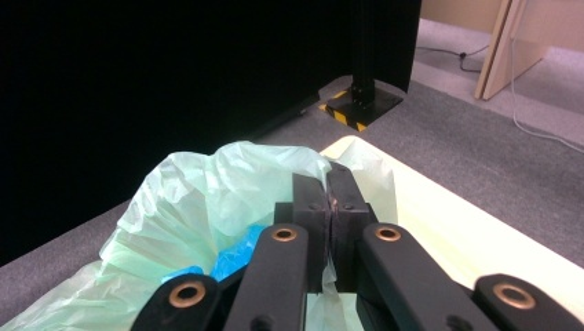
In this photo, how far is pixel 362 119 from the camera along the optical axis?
5.122 ft

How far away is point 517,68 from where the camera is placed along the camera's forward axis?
1.57 meters

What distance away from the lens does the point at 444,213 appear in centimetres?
42.7

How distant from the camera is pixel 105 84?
3.265ft

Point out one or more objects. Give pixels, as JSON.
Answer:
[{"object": "green film", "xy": [207, 186]}]

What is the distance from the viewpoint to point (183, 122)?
1.25 meters

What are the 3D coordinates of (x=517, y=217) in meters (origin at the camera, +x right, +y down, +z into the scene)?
(0.812, 0.186, 1.069)

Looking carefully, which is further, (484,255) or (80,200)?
(80,200)

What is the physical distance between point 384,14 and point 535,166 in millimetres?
876

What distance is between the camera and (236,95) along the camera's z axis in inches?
51.97

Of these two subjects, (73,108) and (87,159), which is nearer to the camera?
(73,108)

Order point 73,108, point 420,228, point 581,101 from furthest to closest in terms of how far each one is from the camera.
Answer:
point 581,101, point 73,108, point 420,228

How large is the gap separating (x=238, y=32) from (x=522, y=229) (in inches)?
49.45

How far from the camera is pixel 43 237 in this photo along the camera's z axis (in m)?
1.20

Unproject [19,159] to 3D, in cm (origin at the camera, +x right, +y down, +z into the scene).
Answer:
(-89.7, -2.0, 98.2)

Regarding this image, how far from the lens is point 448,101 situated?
5.205ft

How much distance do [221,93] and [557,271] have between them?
1185 mm

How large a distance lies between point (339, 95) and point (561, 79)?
1.15 metres
